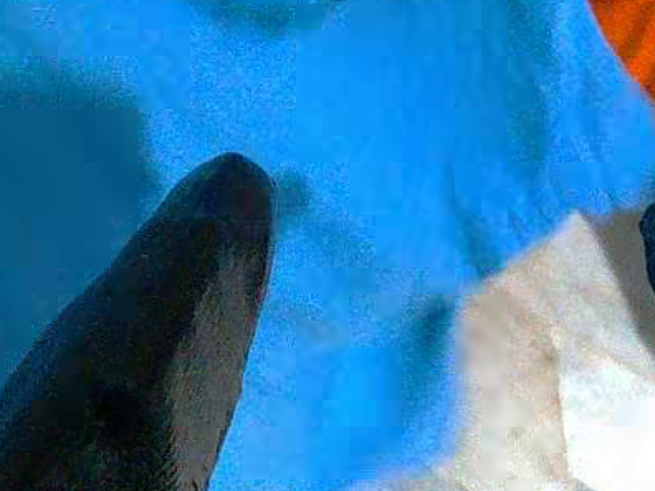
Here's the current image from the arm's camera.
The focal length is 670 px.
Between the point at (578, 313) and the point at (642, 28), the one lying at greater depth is the point at (578, 313).
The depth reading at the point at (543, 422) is 0.824 metres.
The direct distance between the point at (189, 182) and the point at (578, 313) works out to 0.878 metres.
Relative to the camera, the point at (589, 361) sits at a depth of 0.861 metres.
